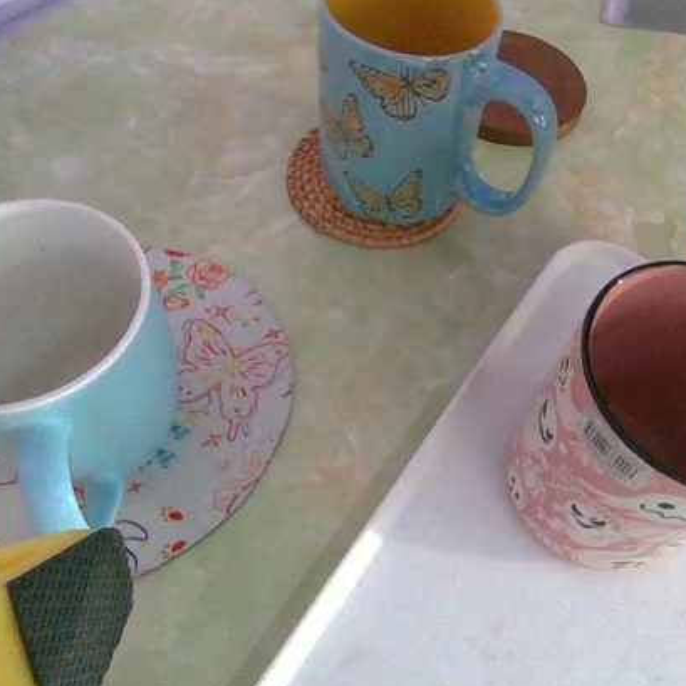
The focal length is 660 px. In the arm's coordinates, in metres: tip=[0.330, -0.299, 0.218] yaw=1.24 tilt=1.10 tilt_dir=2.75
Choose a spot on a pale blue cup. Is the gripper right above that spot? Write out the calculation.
Pale blue cup: pixel (411, 24)
Going straight down, the gripper lands at: (383, 670)
Offset right in the picture ≈ -0.006 m, ignoring height (the point only appears right of the landing spot because of the viewpoint)
Offset up in the picture ≈ 0.289 m
Picture right, in the arm's axes = (cos(yaw), sin(yaw)) = (cos(1.24), sin(1.24)) = (0.325, 0.946)
Picture up, in the arm's axes = (-sin(yaw), cos(yaw)) = (-0.946, 0.325)
Move = offset right × picture right + offset up × picture up = -0.006 × (0.325, 0.946) + 0.289 × (-0.946, 0.325) = (-0.275, 0.088) m
New position = tip + move = (0.330, -0.299) + (-0.275, 0.088) = (0.055, -0.211) m
Length of the move = √((-0.275)² + 0.088²) = 0.289 m
Lined up (within 0.02 m)? 0.289 ≥ 0.02, so no
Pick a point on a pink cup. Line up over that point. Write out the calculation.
Pink cup: pixel (628, 462)
Going straight down, the gripper lands at: (383, 670)
Offset right in the picture ≈ 0.069 m
Offset up in the picture ≈ 0.049 m
Picture right, in the arm's axes = (cos(yaw), sin(yaw)) = (cos(1.24), sin(1.24)) = (0.325, 0.946)
Picture up, in the arm's axes = (-sin(yaw), cos(yaw)) = (-0.946, 0.325)
Move = offset right × picture right + offset up × picture up = 0.069 × (0.325, 0.946) + 0.049 × (-0.946, 0.325) = (-0.024, 0.081) m
New position = tip + move = (0.330, -0.299) + (-0.024, 0.081) = (0.306, -0.218) m
Length of the move = √((-0.024)² + 0.081²) = 0.084 m
Already lined up (within 0.02 m)? 0.084 ≥ 0.02, so no
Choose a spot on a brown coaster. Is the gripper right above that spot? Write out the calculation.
Brown coaster: pixel (311, 193)
Going straight down, the gripper lands at: (383, 670)
Offset right in the picture ≈ -0.056 m
Offset up in the picture ≈ 0.244 m
Picture right, in the arm's axes = (cos(yaw), sin(yaw)) = (cos(1.24), sin(1.24)) = (0.325, 0.946)
Picture up, in the arm's axes = (-sin(yaw), cos(yaw)) = (-0.946, 0.325)
Move = offset right × picture right + offset up × picture up = -0.056 × (0.325, 0.946) + 0.244 × (-0.946, 0.325) = (-0.249, 0.026) m
New position = tip + move = (0.330, -0.299) + (-0.249, 0.026) = (0.081, -0.273) m
Length of the move = √((-0.249)² + 0.026²) = 0.250 m
Lined up (within 0.02 m)? 0.250 ≥ 0.02, so no
